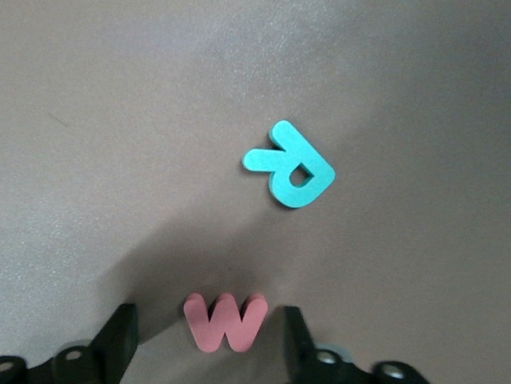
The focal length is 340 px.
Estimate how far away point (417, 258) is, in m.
0.157
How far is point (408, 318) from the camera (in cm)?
16.0
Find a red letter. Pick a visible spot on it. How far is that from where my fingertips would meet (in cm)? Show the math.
Where the fingertips would meet: at (210, 329), depth ≈ 16.4 cm
Red letter: at (225, 320), depth ≈ 14.6 cm
Forward = object depth − fingertip depth = 14.6 − 16.4 = -1.8 cm
Right of the fingertips ≈ 0.7 cm
Down from the fingertips ≈ -1.1 cm
Total distance = √(forward² + right² + down²) = √((-1.8)² + 0.7² + (-1.1)²) = 2.2 cm
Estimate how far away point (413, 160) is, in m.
0.151
